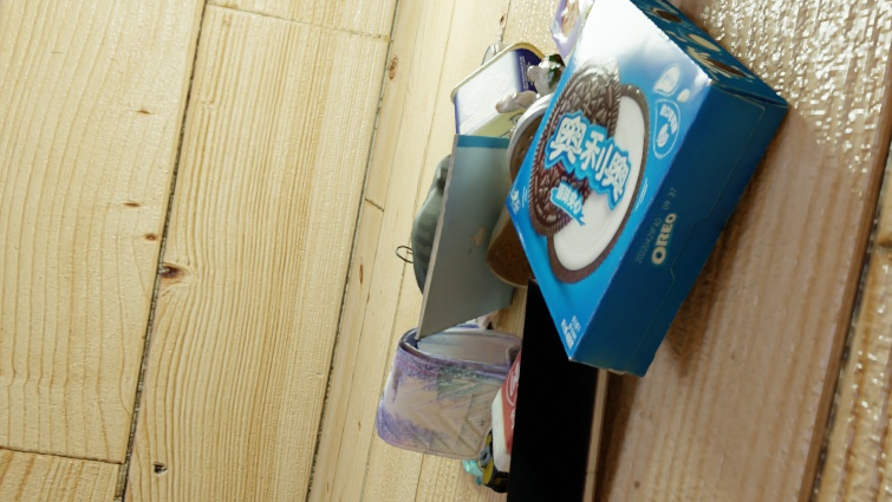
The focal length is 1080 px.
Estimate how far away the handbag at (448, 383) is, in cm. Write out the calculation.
Edges: (465, 323), (424, 453)
Physical size: about 13.8 cm
Size in pixels = sqrt((465 - 424)^2 + (453 - 323)^2) = 136 px
Distance = focal length * physical size / size in pixels = 1080 * 13.8 / 136 = 109.6 cm
